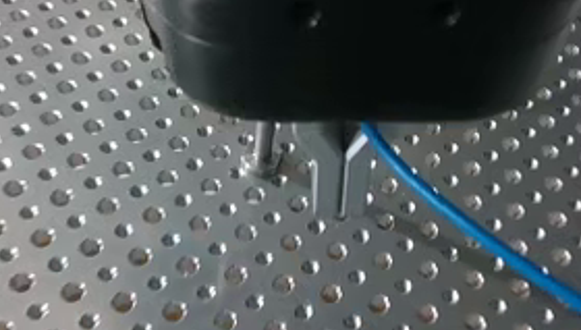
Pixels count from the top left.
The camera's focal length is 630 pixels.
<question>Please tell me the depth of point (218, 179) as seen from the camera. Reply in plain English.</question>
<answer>28.5 cm or so.</answer>
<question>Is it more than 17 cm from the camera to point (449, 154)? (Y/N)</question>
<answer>Y</answer>
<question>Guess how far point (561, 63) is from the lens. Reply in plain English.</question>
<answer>Close to 35.7 cm.</answer>
